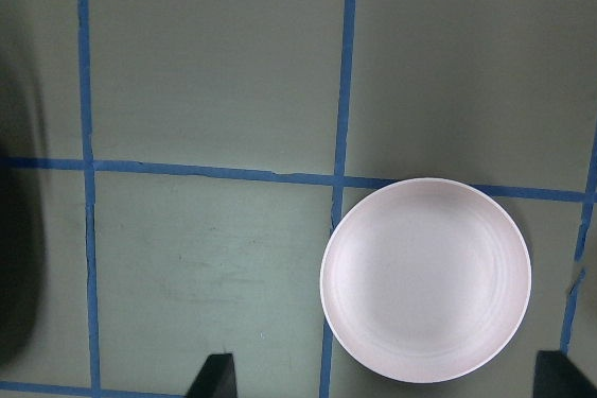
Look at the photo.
side-to-side offset of the plate at (x=425, y=270) from fingertips
Give it in inches.
right: 2.3 inches
What's the depth of the plate at (x=425, y=270) in this frame in inches?
19.1 inches
